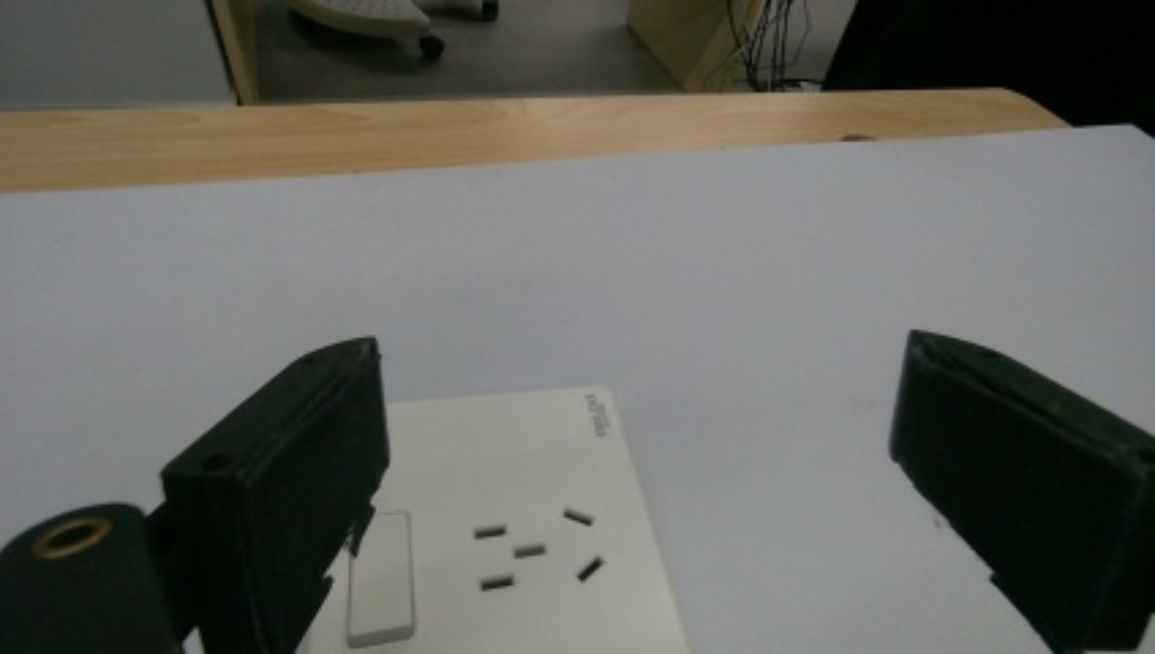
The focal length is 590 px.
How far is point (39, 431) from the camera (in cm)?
17.3
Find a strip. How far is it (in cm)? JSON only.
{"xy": [532, 532], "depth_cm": 15.2}
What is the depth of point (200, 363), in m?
0.20
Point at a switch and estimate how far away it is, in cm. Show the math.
Location: (380, 576)
Edge pixels: (350, 580), (412, 580)
Apparent size = 412 - 350 = 62 px
Physical size ≈ 1.4 cm
Distance from the camera = focal length × physical size / apparent size = 590 × 1.4 / 62 = 13.3 cm
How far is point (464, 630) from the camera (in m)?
0.14
